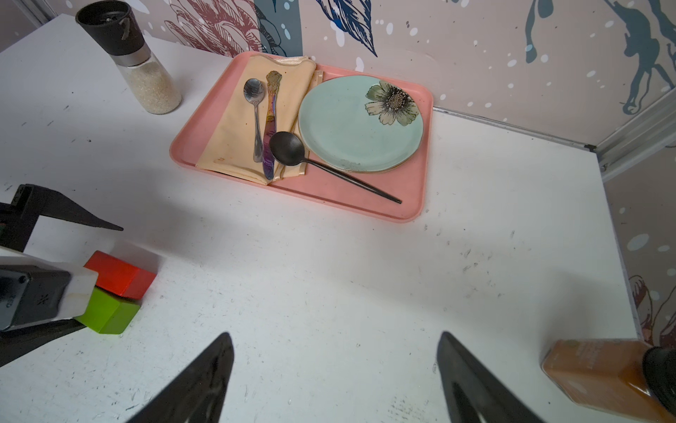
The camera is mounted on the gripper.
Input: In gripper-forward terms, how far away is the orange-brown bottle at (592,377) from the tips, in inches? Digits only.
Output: 2.5
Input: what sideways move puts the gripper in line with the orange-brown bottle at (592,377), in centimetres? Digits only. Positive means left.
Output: -22.1
